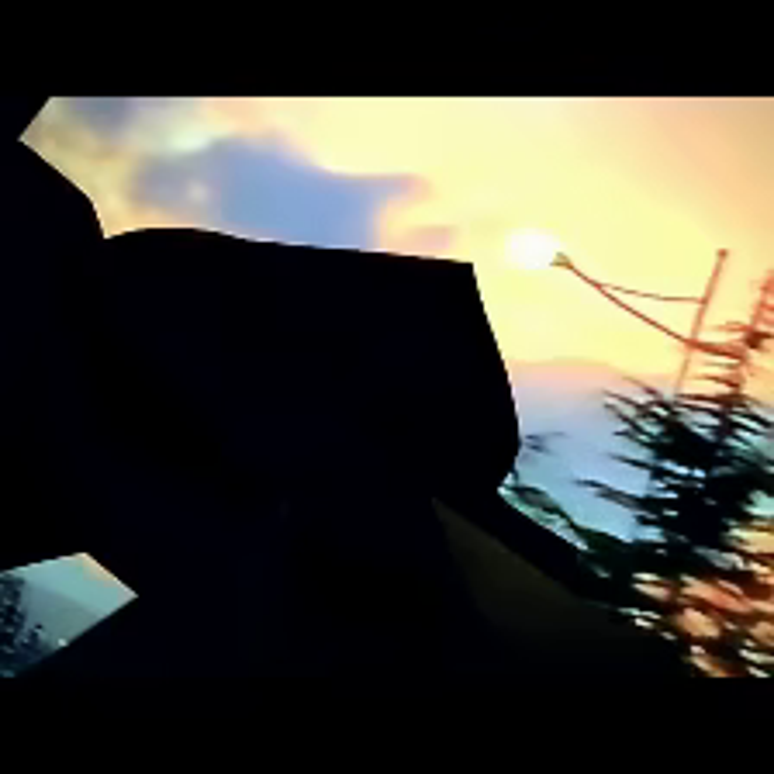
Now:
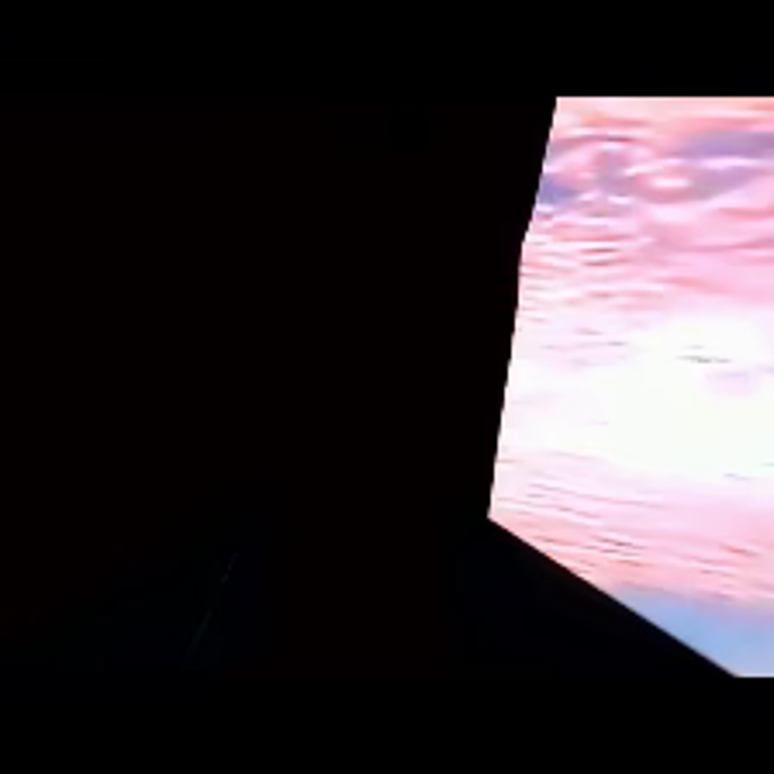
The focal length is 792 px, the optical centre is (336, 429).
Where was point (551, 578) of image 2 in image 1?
on the gripper
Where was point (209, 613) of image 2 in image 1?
on the gripper
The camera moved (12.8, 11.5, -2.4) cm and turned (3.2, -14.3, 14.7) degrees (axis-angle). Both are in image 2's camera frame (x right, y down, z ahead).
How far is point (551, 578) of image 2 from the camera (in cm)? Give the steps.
Same point in image 1: it moves with the camera, so can't triangulate
Estimated depth ≈ 12.5 cm
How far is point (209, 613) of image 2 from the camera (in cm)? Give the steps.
Same point in image 1: it moves with the camera, so can't triangulate
Estimated depth ≈ 12.1 cm
